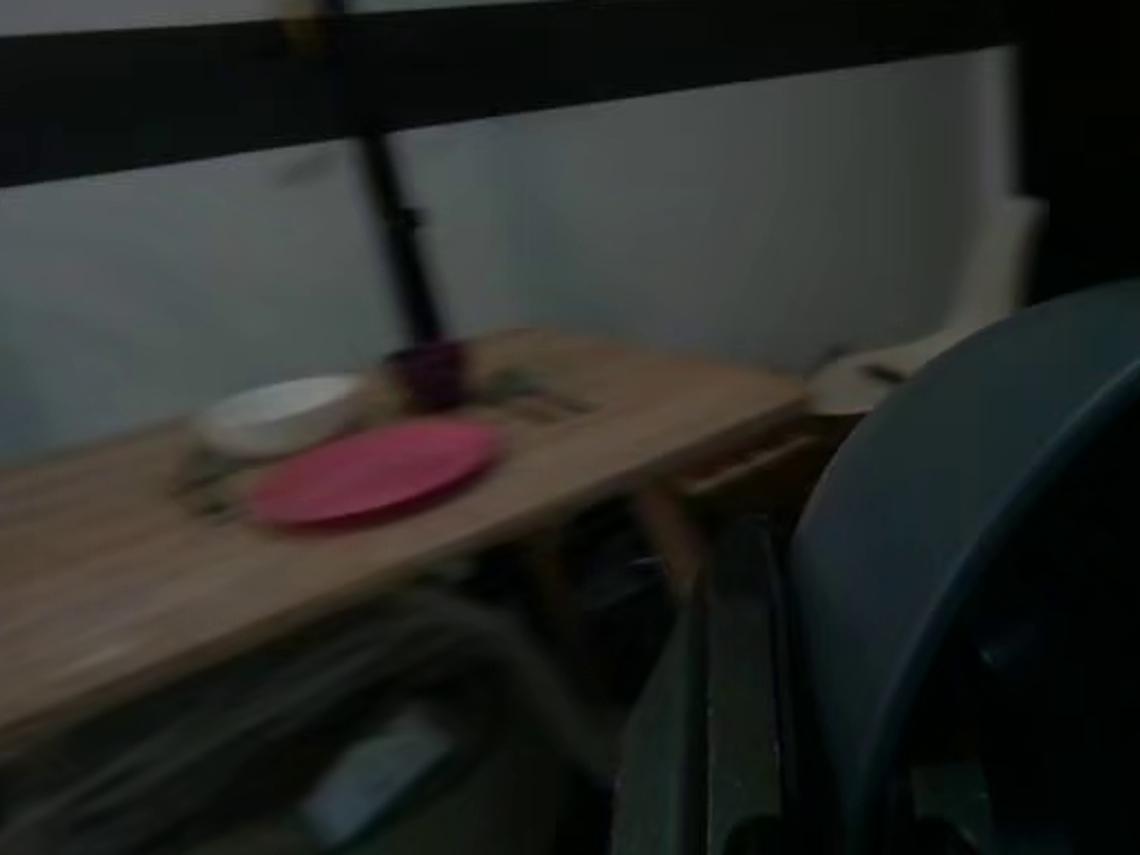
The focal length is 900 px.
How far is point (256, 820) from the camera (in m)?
0.82
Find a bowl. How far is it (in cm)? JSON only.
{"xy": [283, 417], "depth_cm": 85.9}
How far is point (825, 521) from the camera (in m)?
0.09
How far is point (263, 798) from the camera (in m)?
0.84
